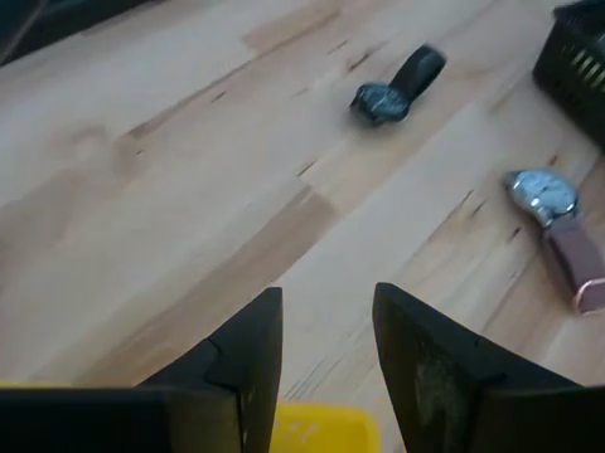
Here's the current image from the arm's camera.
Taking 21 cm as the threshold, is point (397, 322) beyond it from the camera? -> no
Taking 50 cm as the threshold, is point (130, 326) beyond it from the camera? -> no
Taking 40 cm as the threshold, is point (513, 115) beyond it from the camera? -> no
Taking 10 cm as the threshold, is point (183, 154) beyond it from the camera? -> yes
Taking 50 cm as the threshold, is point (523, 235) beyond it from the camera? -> no
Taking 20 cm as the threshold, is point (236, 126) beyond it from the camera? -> yes
